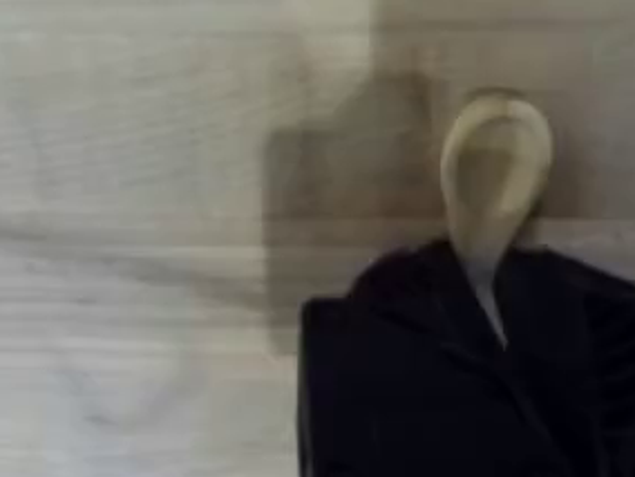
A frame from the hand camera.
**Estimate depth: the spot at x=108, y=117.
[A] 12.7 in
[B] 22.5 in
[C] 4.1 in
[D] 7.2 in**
[D] 7.2 in

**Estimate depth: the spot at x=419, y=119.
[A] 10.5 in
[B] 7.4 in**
[B] 7.4 in

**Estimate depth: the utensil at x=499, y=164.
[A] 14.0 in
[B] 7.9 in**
[B] 7.9 in

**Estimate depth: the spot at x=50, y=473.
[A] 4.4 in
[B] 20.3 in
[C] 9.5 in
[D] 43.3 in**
[C] 9.5 in

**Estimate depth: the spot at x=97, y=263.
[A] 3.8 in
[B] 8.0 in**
[B] 8.0 in

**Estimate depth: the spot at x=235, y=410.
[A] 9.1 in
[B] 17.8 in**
[A] 9.1 in

